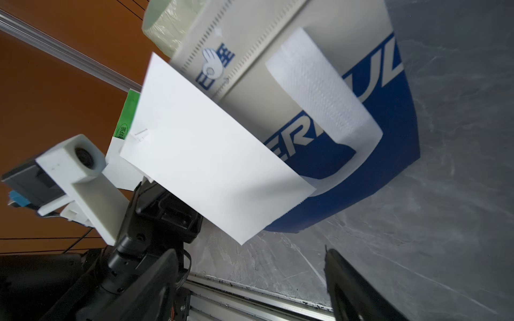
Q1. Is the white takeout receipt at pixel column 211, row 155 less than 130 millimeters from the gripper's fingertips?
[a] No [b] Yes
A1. [b]

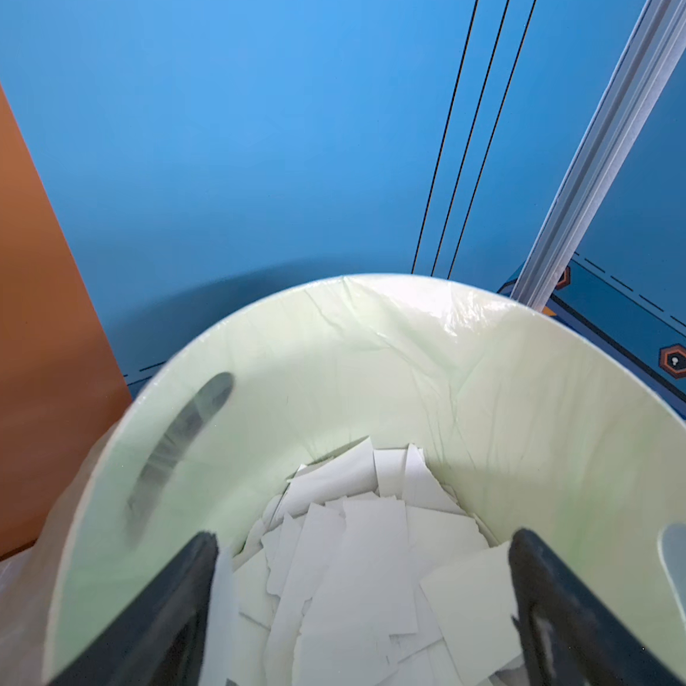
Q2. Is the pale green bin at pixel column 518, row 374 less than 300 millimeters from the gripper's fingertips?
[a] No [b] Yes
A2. [b]

